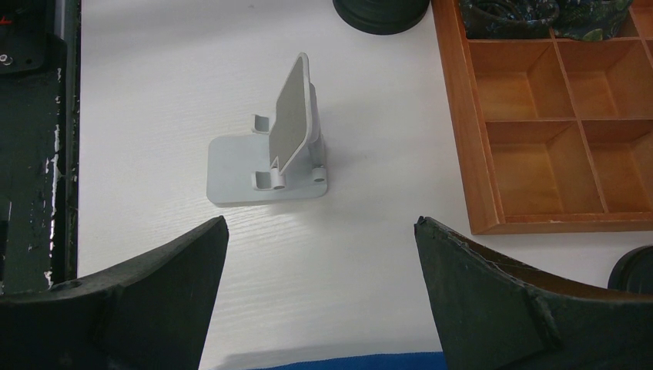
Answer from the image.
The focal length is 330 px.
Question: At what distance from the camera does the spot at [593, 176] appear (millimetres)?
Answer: The spot at [593, 176] sits about 269 mm away.

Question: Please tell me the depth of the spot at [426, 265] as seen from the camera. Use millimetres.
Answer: The depth is 134 mm.

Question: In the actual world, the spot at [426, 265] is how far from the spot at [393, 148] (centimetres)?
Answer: Looks like 20.5 cm.

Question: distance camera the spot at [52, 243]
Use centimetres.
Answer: It's about 29.2 cm away.

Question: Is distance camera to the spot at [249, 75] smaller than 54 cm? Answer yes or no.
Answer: yes

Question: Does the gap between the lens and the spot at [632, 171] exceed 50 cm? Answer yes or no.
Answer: no

